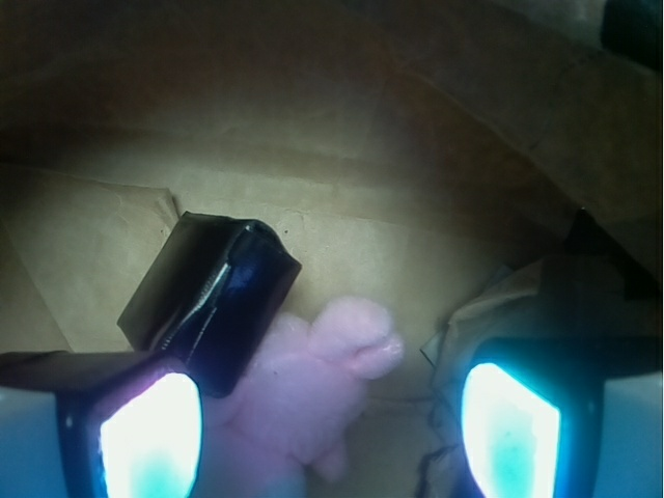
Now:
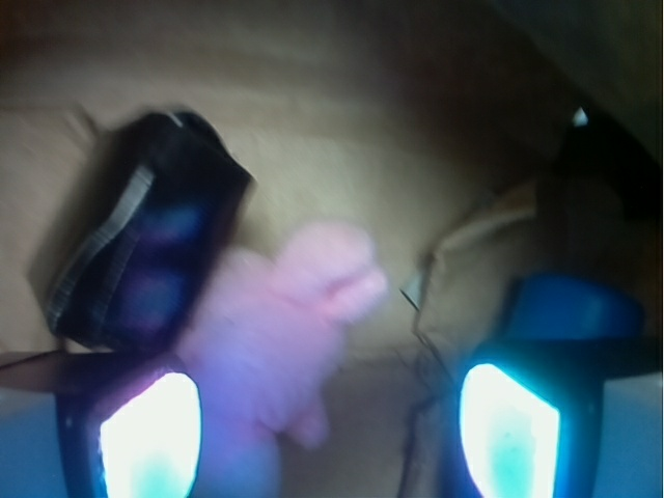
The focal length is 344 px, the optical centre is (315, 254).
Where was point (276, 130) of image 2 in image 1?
[320, 211]
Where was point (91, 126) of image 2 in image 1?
[174, 204]
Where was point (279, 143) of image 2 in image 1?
[322, 222]
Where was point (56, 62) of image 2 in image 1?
[147, 151]
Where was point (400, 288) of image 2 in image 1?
[420, 348]
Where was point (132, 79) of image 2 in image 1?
[207, 168]
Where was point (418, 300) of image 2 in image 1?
[435, 359]
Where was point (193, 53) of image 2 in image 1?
[257, 149]
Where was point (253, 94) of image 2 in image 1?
[303, 182]
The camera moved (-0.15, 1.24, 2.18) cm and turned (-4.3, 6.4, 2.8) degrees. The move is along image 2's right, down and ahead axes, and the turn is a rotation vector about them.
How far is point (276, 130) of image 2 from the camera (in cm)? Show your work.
Match in image 1: (320, 211)
Lens distortion: small
Corrected for the turn = (320, 211) rotated by (4.3, -6.4, -2.8) degrees = (278, 185)
Parallax in y = 185 - 130 = 55 px
Pixels from centre = 185 - 254 = -69 px
Depth = (focal length × move down - pixels from centre × move ahead) / parallax = (344 × 1.24 - (-69) × 2.18) / 55 = (426.56 - (-150.42)) / 55 = 576.98 / 55 = 10.5 cm
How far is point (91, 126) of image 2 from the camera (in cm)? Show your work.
Match in image 1: (174, 204)
Lens distortion: too large to triangulate
Estimated depth ≈ 9.6 cm
